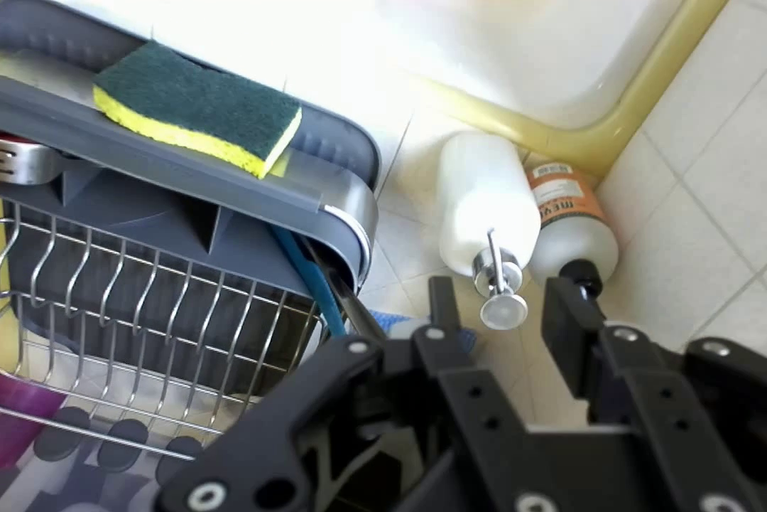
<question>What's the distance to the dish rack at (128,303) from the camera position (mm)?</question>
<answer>523 millimeters.</answer>
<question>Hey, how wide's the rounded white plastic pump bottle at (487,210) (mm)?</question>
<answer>My estimate is 69 millimeters.</answer>
